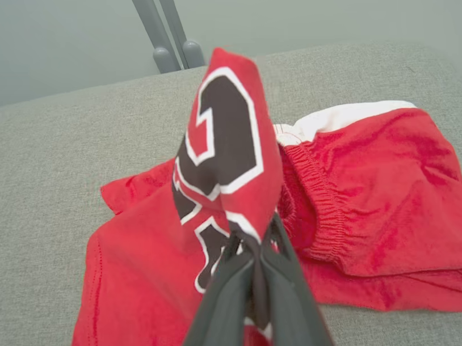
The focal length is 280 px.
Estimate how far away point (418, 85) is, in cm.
31.2
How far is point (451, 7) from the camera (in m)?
0.549
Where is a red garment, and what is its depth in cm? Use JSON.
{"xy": [392, 242], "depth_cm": 18.2}
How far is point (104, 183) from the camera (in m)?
0.277
